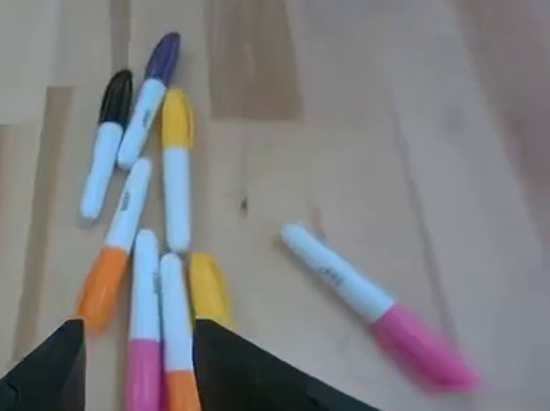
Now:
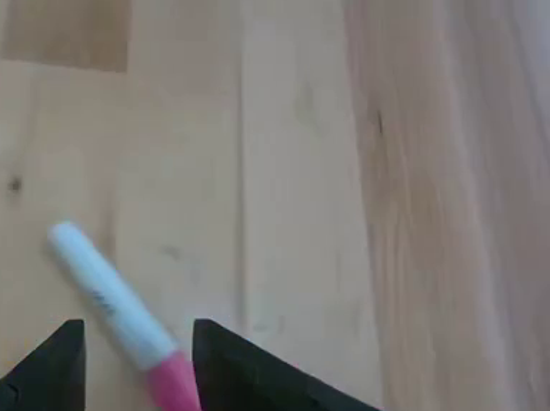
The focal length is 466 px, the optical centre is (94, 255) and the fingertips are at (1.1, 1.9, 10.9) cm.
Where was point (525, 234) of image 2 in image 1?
out of view
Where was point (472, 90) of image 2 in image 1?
out of view
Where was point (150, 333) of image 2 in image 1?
[371, 294]
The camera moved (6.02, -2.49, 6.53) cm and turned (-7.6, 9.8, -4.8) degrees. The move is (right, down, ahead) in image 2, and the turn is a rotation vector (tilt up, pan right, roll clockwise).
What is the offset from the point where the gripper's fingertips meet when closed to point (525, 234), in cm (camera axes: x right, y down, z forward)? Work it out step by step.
In image 1: out of view, so can't triangulate
Estimated depth ≈ 16.5 cm
Right of the camera ≈ 15.5 cm
Down from the camera ≈ -0.7 cm
From the fingertips = (right, down, depth) - fingertips = (15.5, -0.7, 16.5) - (1.1, 1.9, 10.9) = (14.4, -2.6, 5.6) cm
Is that point where the fingertips would close? no
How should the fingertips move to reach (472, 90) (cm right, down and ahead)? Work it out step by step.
In image 1: out of view, so can't triangulate
Estimated depth ≈ 18.2 cm
Right of the camera ≈ 15.0 cm
Down from the camera ≈ -6.5 cm
From the fingertips = (right, down, depth) - fingertips = (15.0, -6.5, 18.2) - (1.1, 1.9, 10.9) = (13.9, -8.4, 7.3) cm
Is that point where the fingertips would close? no
